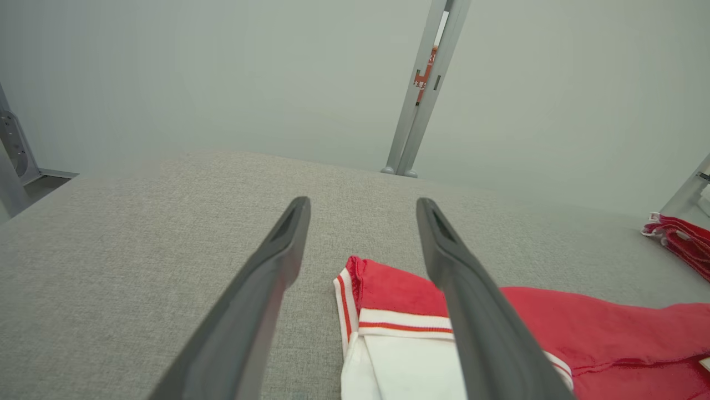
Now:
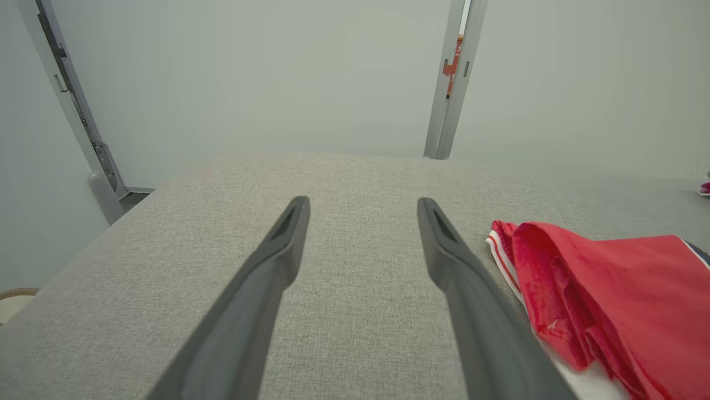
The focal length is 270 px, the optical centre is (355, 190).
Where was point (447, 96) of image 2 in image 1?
[416, 104]
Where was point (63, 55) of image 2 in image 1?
out of view
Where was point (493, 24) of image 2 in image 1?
[468, 40]
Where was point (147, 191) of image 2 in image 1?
[67, 175]
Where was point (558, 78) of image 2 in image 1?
[521, 103]
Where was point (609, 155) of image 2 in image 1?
[558, 181]
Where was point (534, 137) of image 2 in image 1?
[493, 157]
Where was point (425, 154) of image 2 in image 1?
[387, 164]
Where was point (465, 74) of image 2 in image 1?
[435, 88]
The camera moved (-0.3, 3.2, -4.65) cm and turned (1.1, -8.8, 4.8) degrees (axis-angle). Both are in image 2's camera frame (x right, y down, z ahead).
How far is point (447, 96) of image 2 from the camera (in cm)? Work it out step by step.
In image 1: (416, 104)
Lens distortion: small
Corrected for the turn = (416, 104) rotated by (-1.1, 8.8, -4.8) degrees = (453, 99)
Parallax in x = 453 - 447 = 6 px, too small to triangulate
Depth ≈ 70.9 cm
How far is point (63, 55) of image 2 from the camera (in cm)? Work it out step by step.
In image 1: out of view, so can't triangulate
Depth ≈ 66.6 cm
